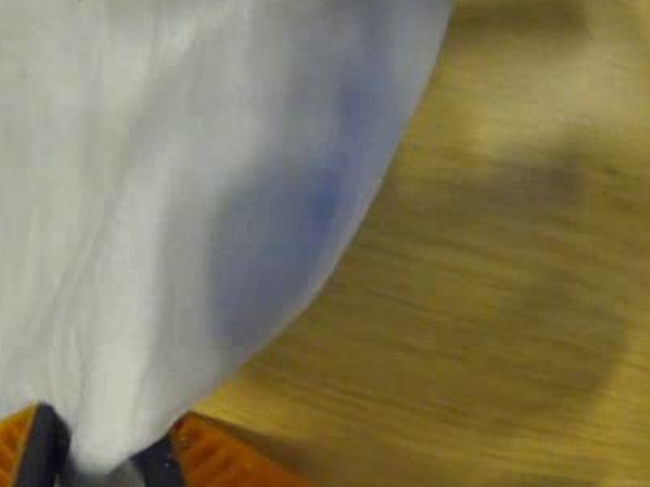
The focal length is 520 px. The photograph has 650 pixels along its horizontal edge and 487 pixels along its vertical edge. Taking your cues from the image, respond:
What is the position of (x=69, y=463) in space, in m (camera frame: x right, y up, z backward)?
(-0.060, -0.070, -0.113)

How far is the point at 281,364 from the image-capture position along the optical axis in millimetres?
127

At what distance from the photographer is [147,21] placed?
0.114 meters

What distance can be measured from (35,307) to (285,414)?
85mm

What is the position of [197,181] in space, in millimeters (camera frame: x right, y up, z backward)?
(-28, 16, -109)

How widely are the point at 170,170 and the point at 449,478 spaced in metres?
0.113

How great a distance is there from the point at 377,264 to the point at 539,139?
0.156 feet

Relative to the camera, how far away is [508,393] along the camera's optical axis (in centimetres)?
11.2

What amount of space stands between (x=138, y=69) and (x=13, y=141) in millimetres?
56

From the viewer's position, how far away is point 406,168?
0.365 ft

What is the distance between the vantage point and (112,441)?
0.365 feet

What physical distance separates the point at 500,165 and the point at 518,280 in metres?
0.027

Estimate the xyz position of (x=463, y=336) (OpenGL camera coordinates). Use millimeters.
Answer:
(33, -24, -113)

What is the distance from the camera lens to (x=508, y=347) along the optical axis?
0.363 ft

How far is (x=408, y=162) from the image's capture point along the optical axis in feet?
0.364

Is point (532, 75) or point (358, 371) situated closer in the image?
point (532, 75)

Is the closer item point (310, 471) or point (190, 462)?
point (190, 462)

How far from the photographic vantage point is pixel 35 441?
0.105 metres

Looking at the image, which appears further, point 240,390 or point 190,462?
point 240,390

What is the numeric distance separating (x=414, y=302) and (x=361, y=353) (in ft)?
0.061

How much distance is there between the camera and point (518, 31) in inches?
3.88
